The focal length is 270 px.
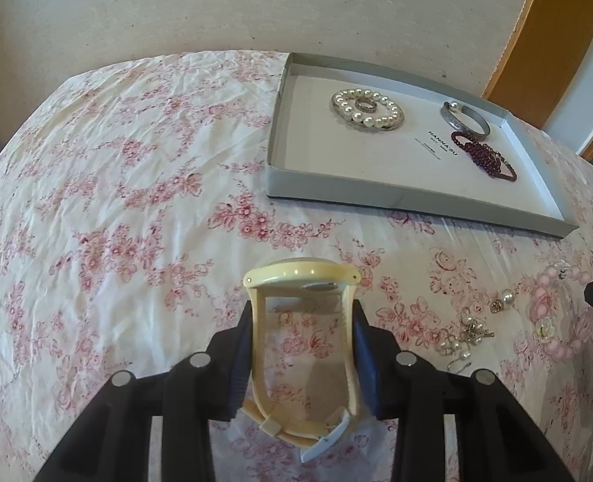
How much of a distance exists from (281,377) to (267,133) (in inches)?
6.73

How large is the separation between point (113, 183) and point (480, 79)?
0.501 meters

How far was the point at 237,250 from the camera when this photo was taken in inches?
5.83

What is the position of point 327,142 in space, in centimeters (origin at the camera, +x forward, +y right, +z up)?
(20.1, 2.3, 7.7)

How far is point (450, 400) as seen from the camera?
6.0 cm

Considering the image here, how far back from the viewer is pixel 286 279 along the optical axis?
0.335 ft

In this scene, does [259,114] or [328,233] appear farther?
[259,114]

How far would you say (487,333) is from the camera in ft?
0.434

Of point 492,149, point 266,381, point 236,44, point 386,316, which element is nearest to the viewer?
point 266,381

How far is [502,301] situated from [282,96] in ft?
0.750

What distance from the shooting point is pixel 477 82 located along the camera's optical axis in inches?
12.31

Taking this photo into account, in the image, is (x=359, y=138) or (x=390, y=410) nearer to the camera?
(x=390, y=410)

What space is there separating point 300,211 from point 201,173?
0.241 ft

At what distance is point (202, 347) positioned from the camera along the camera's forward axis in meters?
0.120

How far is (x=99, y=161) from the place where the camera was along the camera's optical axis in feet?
0.580

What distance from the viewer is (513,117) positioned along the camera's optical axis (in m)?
0.246

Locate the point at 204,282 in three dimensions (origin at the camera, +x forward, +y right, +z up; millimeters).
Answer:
(137, -48, -22)
